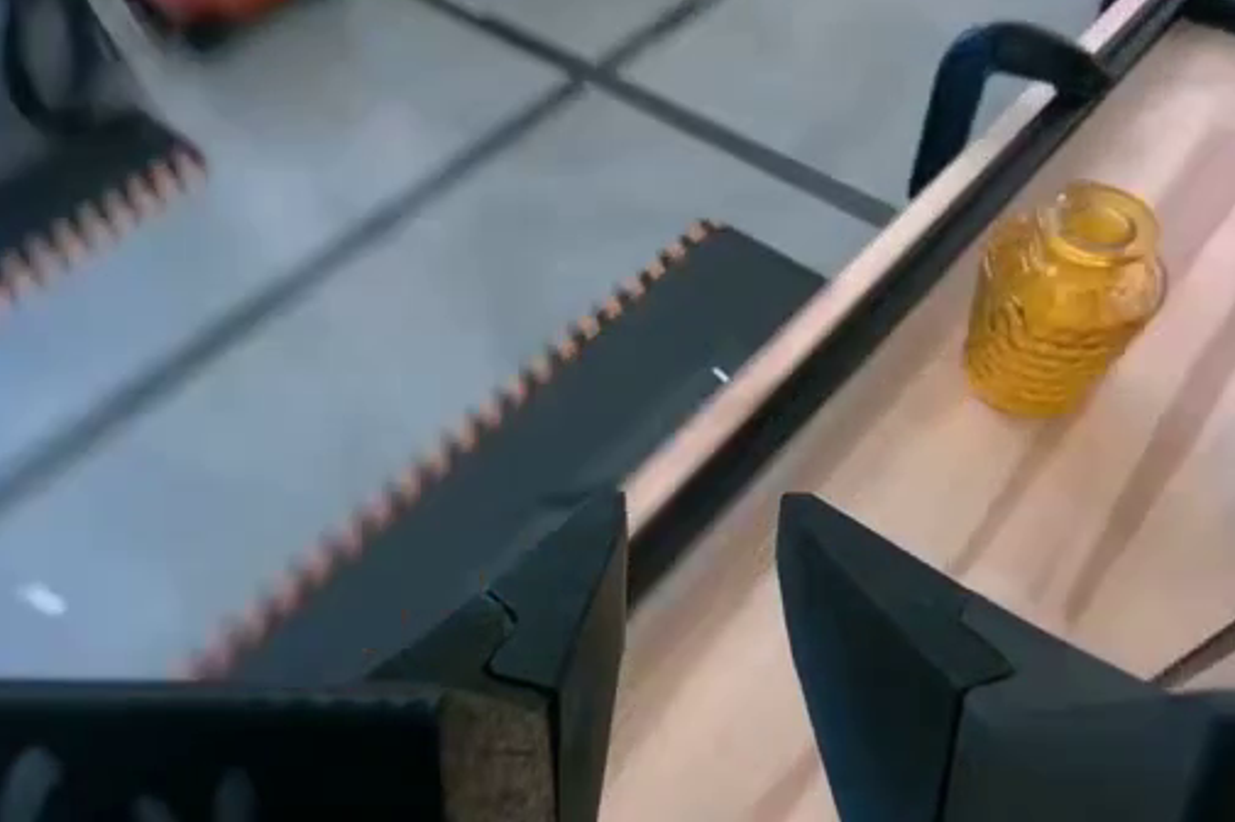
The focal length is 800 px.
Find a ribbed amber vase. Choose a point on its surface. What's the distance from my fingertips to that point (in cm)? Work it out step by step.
Where the fingertips would meet: pixel (714, 530), depth ~ 11.0 cm
Ribbed amber vase: pixel (1067, 299), depth ~ 31.9 cm
Ahead = object depth - fingertip depth = 31.9 - 11.0 = 20.9 cm
Right of the fingertips ~ 16.2 cm
Down from the fingertips ~ -5.6 cm
Straight-line distance = sqrt(ahead**2 + right**2 + down**2) = sqrt(20.9**2 + 16.2**2 + (-5.6)**2) = 27.0 cm
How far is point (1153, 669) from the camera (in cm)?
30.9
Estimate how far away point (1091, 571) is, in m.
0.334
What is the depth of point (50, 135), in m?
2.131
